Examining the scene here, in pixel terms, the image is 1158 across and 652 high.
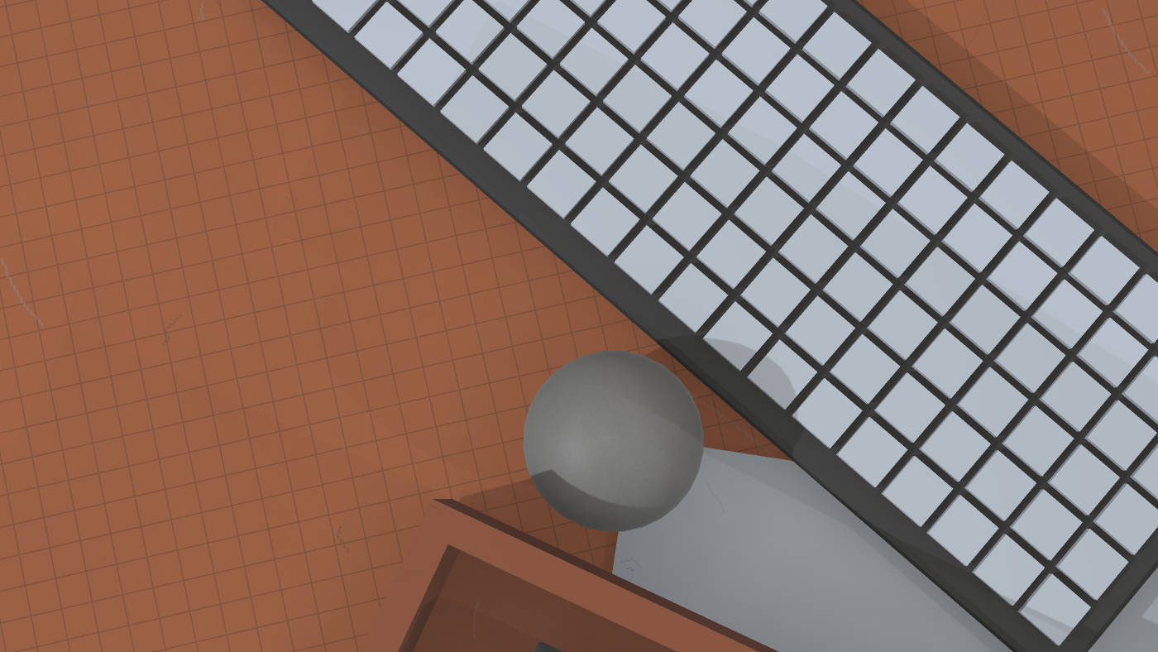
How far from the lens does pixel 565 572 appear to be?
1.484 ft

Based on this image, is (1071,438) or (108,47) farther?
(108,47)

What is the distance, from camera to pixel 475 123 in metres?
0.525

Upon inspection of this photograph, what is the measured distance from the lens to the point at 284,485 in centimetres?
53.2

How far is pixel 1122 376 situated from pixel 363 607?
0.849 feet

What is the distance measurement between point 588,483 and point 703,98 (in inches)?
5.39

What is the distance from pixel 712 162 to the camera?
52.4 cm

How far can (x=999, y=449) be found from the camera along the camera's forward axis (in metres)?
0.517

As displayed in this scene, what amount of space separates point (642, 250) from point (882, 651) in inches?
6.03

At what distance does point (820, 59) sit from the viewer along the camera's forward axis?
52.8cm

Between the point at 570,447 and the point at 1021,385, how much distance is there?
0.502 ft

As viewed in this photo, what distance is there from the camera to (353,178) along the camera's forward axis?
0.543 m

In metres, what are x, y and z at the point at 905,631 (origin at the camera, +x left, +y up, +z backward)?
(-0.107, -0.100, -0.524)

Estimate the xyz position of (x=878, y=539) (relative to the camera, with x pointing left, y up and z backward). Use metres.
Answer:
(-0.099, -0.071, -0.528)

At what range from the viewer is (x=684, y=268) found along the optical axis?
52.3cm

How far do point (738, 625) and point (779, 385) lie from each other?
0.264 ft

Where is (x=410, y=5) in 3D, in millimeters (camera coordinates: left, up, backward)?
(56, 106, -530)

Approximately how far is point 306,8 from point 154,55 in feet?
0.191

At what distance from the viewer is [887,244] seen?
0.521m
